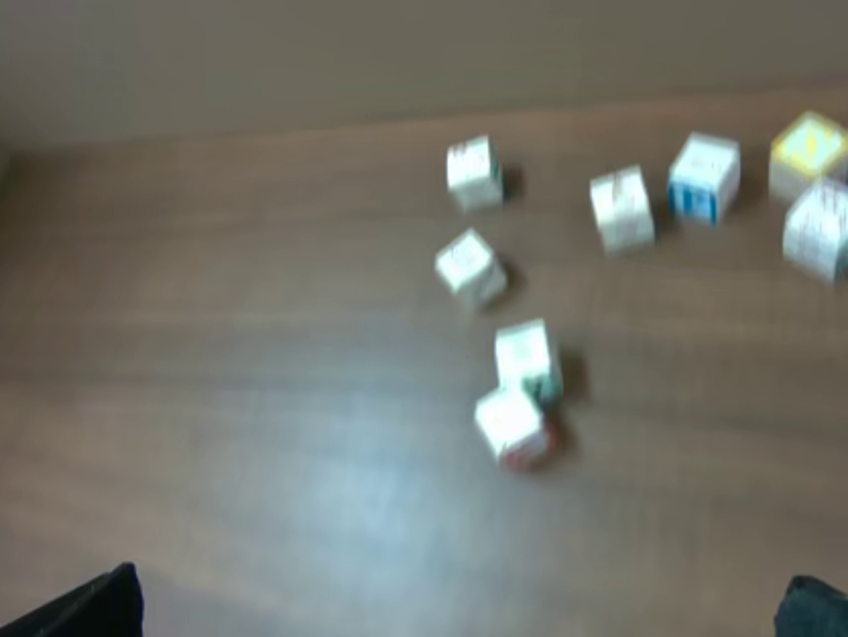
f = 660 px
In which lateral direction, left or right, does the pale cube at (621,204) sit relative to the gripper?
A: right
B: left
Answer:
A
How far is the horse cube at (476,186) displaced sideways from the gripper fingers, in millimeters?
Answer:
9 mm right
How much more must the gripper move forward for its fingers to be level with the pale cube at (621,204)?
A: 149 mm
B: 218 mm
C: 465 mm
D: 319 mm
Answer:
D
Determine the axial distance between the fingertips and the horse cube at (476,186).
A: 1469 mm
B: 938 mm
C: 599 mm
D: 382 mm
Answer:
D
